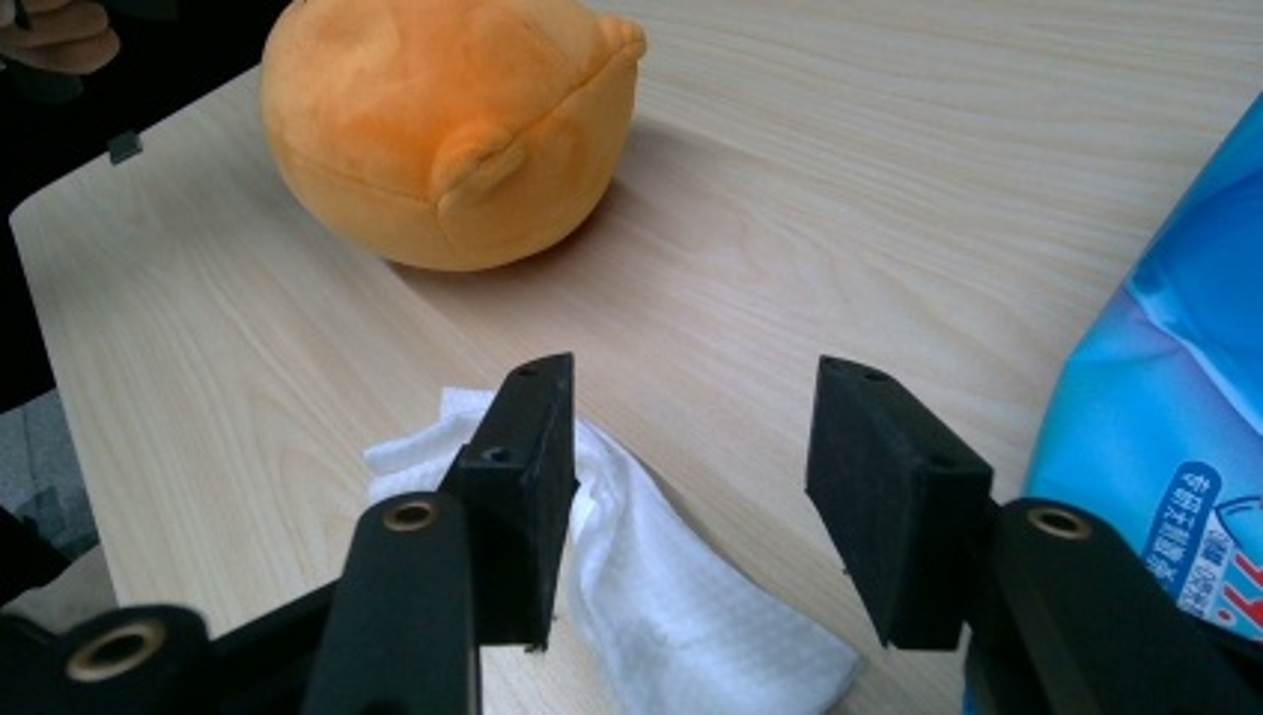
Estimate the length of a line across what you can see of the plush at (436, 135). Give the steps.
Actual size ≈ 12.8 cm
Endpoints: (266, 135), (624, 135)
Size in pixels = 624 - 266 = 358 px
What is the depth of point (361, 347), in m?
0.266
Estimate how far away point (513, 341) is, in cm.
24.6
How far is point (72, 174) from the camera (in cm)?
47.3
